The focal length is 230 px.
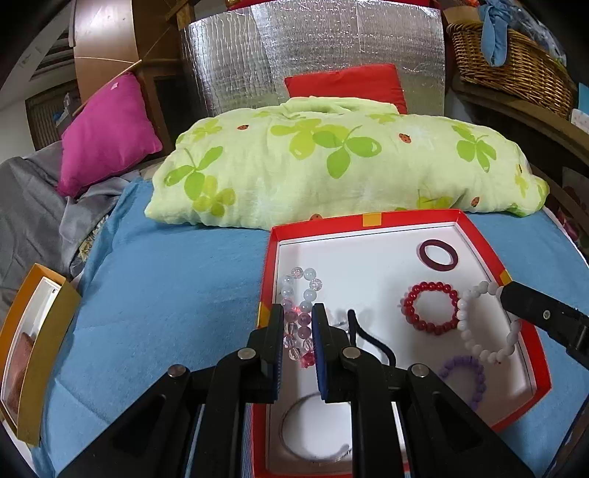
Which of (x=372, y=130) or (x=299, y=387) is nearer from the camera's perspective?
(x=299, y=387)

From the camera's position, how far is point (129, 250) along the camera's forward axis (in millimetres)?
356

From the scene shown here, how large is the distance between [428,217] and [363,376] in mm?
267

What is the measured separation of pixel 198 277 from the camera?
27.6 cm

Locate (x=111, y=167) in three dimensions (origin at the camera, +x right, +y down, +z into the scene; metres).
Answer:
(-0.525, -0.244, 0.457)

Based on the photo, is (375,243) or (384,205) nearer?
(375,243)

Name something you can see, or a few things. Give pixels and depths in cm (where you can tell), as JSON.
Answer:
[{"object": "thin bangle", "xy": [313, 423]}, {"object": "red-rimmed box", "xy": [368, 220], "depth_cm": 27.1}, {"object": "green clover-print quilt", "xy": [331, 162], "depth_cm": 26.9}, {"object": "magenta cushion", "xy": [107, 132]}, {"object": "open orange box", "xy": [37, 349]}, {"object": "maroon ring", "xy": [438, 254]}]

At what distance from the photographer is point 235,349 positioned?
19.8 cm

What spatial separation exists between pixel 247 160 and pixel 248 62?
0.676 metres

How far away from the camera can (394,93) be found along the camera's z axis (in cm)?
58.3

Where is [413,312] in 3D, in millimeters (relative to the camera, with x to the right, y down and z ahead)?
(110, 55, 183)

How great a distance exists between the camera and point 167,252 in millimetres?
326

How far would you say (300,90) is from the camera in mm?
645

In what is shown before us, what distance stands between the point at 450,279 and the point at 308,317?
0.183m

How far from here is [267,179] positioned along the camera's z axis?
0.922 ft

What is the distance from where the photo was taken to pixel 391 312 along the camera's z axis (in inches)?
7.70

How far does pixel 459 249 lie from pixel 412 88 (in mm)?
749

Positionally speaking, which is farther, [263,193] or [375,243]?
[263,193]
